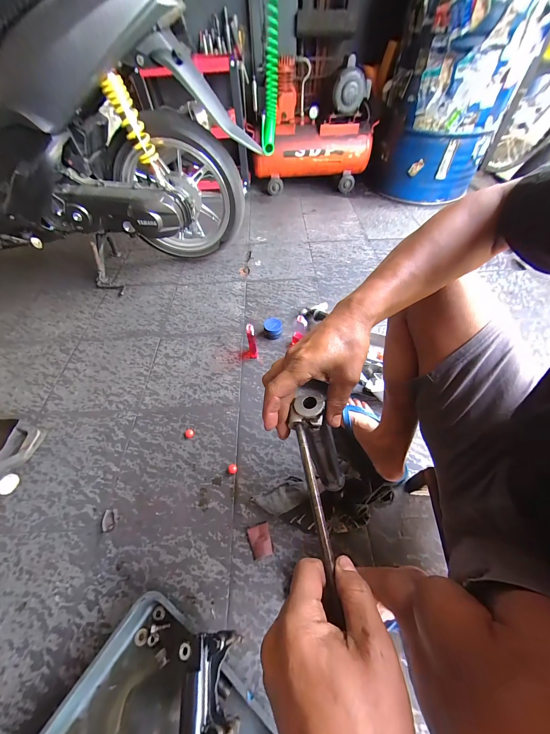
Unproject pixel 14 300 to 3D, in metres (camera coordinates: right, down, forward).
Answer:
(-1.084, -0.278, 1.065)

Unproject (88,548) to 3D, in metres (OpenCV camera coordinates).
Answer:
(-0.404, 0.392, 0.554)

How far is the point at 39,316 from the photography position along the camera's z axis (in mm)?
998

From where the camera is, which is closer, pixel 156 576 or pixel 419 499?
pixel 156 576

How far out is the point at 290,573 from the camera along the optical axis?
0.524 metres

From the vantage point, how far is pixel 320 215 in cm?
140.1

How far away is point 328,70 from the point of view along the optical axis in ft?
4.412

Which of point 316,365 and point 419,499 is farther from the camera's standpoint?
point 419,499

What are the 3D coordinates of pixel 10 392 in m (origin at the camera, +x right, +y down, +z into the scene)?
(-0.820, 0.078, 0.797)

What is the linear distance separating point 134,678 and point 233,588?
0.642 feet

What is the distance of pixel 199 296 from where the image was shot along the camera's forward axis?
3.427 ft

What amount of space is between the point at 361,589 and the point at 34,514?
76.6 centimetres

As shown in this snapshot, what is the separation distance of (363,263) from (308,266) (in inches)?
9.44

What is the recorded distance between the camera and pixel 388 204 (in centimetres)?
144.1

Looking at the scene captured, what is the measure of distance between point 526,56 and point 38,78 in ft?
5.899

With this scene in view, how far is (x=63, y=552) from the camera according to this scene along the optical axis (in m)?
0.551

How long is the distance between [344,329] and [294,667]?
25.3 cm

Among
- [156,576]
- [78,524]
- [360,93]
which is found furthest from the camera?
[360,93]

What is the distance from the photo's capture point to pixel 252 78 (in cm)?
128.5

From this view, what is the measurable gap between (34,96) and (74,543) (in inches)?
50.94

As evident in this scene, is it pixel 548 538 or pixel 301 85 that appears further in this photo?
pixel 301 85

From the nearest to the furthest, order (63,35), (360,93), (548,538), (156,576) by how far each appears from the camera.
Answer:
(548,538) → (156,576) → (63,35) → (360,93)

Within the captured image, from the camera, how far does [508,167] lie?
1.628 m
